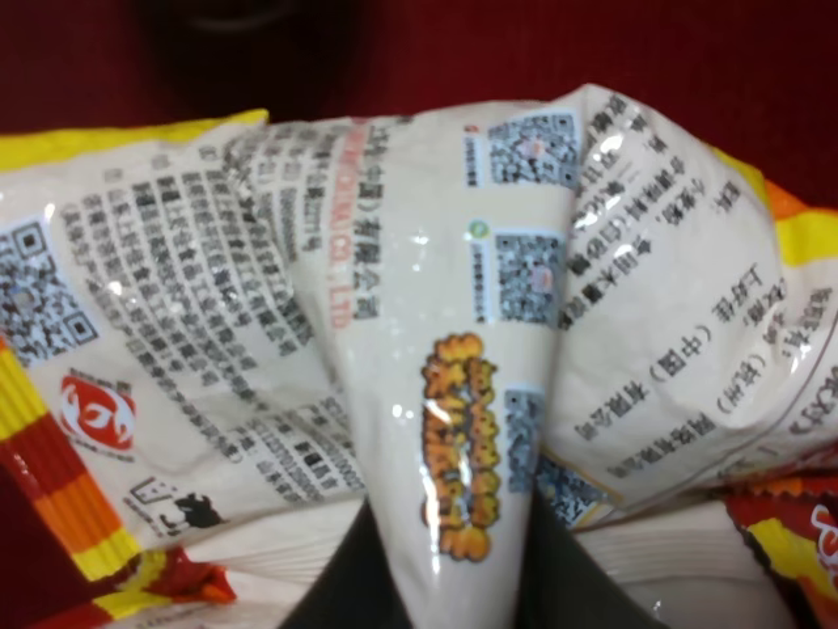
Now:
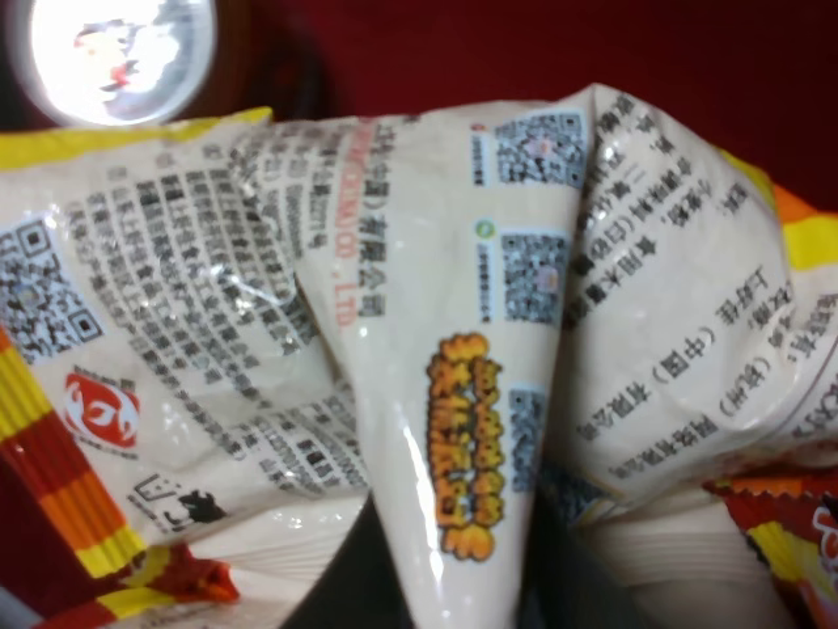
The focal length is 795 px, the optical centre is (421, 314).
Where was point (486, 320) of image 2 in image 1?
moved
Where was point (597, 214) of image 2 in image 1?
moved
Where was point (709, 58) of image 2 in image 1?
out of view
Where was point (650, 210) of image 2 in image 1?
moved
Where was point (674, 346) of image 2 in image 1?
moved
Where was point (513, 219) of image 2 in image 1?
moved
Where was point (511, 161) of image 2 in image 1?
moved
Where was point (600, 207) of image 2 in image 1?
moved
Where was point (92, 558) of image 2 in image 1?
moved
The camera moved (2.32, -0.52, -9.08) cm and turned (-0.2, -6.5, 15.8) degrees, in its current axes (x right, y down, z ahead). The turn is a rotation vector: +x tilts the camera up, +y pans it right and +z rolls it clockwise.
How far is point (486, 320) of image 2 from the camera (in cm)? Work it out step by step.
Same point in image 1: it moved, so can't triangulate
Estimated depth ≈ 8.0 cm
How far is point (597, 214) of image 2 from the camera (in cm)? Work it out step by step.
Same point in image 1: it moved, so can't triangulate
Estimated depth ≈ 9.1 cm
